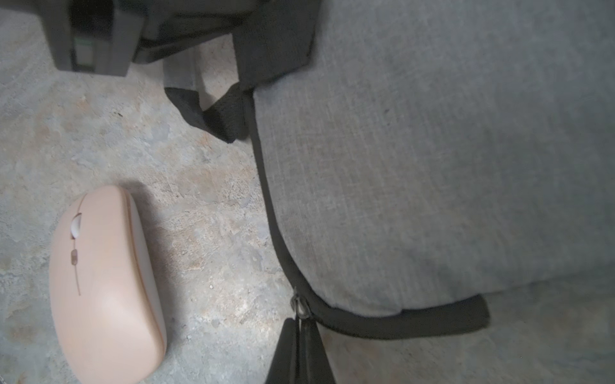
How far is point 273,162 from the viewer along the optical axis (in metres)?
0.12

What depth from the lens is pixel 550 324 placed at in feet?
0.31

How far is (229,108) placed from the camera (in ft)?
0.44

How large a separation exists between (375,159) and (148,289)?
0.448ft

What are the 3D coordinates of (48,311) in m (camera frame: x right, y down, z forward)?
(-0.175, 0.074, 0.148)

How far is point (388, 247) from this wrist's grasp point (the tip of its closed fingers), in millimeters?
48

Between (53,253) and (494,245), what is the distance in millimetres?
233

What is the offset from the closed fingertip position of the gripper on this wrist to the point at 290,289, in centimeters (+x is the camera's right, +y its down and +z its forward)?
(-0.7, -0.3, 2.4)

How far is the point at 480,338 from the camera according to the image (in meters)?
0.10

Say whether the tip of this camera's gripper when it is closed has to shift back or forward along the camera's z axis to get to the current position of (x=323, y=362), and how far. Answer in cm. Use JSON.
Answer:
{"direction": "back", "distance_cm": 3.0}

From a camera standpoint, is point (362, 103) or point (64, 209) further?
point (64, 209)

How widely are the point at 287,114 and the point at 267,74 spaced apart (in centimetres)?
2.4

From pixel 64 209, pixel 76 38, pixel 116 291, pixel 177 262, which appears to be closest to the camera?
pixel 76 38

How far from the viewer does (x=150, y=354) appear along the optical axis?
116 millimetres

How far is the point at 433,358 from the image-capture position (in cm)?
10.1

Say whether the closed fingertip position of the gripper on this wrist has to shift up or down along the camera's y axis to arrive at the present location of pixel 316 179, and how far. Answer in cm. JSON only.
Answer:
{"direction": "up", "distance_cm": 5.9}

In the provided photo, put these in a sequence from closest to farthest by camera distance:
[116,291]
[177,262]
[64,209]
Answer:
[116,291] < [177,262] < [64,209]

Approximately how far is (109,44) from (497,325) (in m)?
0.20

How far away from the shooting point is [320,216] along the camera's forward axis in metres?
0.10

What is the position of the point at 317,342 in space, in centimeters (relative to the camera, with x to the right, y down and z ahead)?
(0.5, 4.7, 7.4)

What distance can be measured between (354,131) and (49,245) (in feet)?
0.74

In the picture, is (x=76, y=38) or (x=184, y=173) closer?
(x=76, y=38)

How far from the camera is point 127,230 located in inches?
4.93

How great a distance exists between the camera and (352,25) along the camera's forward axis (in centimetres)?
10.5

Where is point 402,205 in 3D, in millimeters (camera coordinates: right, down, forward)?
(43, 4, 93)

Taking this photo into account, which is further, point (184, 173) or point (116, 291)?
point (184, 173)

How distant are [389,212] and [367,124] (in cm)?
3.9
